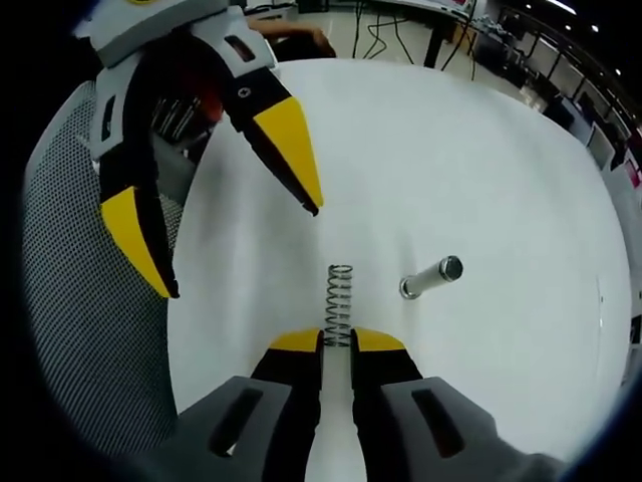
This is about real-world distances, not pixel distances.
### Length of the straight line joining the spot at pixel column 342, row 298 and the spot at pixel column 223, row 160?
The spot at pixel column 223, row 160 lies at a distance from the spot at pixel column 342, row 298 of about 17.7 centimeters.

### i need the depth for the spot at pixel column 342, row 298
The image puts the spot at pixel column 342, row 298 at a depth of 13.5 centimeters.

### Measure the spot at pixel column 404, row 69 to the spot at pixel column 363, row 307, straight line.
The direct distance between the spot at pixel column 404, row 69 and the spot at pixel column 363, row 307 works out to 38.9 centimeters.

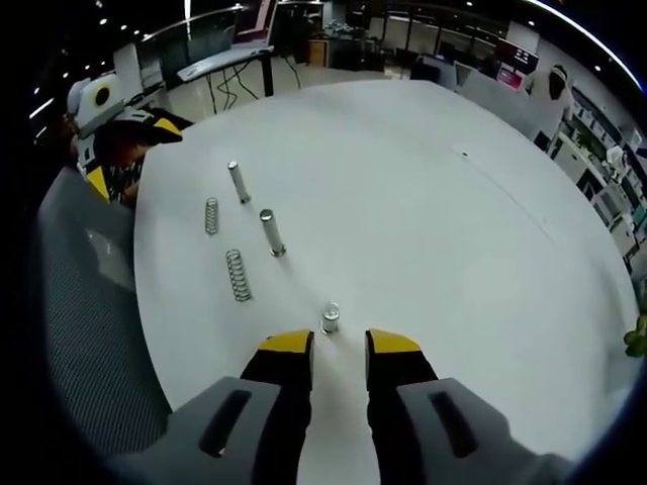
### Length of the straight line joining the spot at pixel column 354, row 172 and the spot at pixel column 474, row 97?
The spot at pixel column 474, row 97 lies at a distance from the spot at pixel column 354, row 172 of about 106.8 centimeters.

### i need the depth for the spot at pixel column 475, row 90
The image puts the spot at pixel column 475, row 90 at a depth of 71.4 centimeters.

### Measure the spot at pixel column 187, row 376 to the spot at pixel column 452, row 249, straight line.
The direct distance between the spot at pixel column 187, row 376 and the spot at pixel column 452, row 249 works out to 31.3 centimeters.

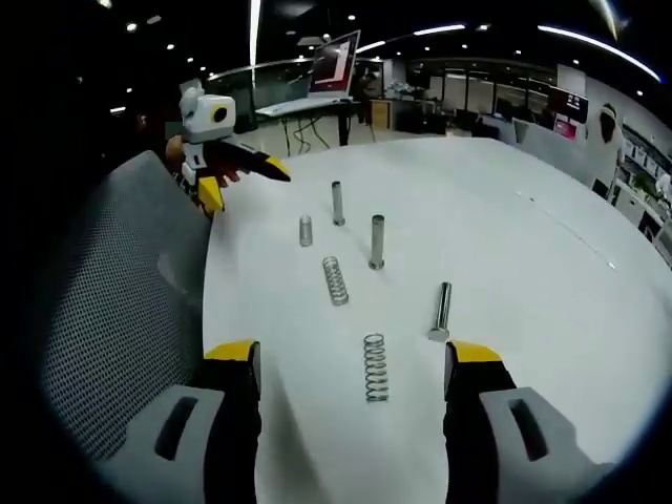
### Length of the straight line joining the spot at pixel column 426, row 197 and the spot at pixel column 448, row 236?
The spot at pixel column 448, row 236 lies at a distance from the spot at pixel column 426, row 197 of about 11.3 centimeters.

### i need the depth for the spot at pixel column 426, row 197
The image puts the spot at pixel column 426, row 197 at a depth of 35.4 centimeters.

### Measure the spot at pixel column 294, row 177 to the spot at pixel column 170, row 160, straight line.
The direct distance between the spot at pixel column 294, row 177 and the spot at pixel column 170, row 160 works out to 26.9 centimeters.

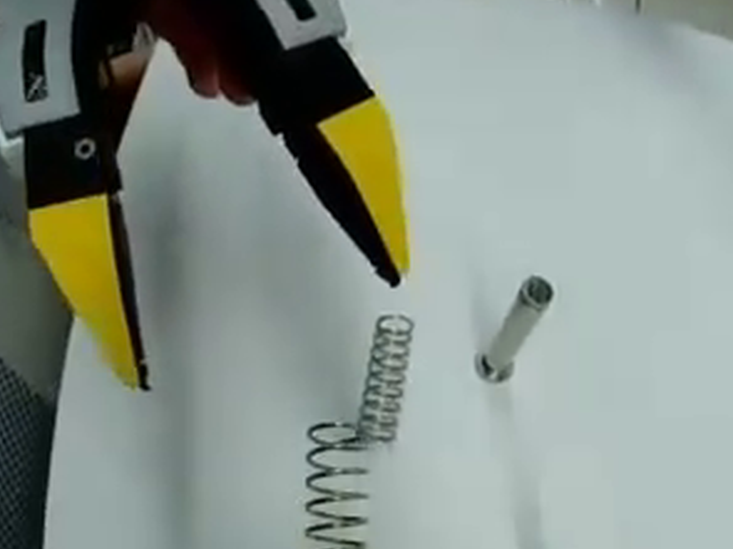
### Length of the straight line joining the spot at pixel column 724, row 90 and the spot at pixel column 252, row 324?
The spot at pixel column 252, row 324 lies at a distance from the spot at pixel column 724, row 90 of about 47.5 centimeters.

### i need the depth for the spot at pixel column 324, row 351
The image puts the spot at pixel column 324, row 351 at a depth of 22.0 centimeters.

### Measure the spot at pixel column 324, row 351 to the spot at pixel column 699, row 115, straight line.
The direct distance between the spot at pixel column 324, row 351 and the spot at pixel column 699, row 115 works out to 37.0 centimeters.

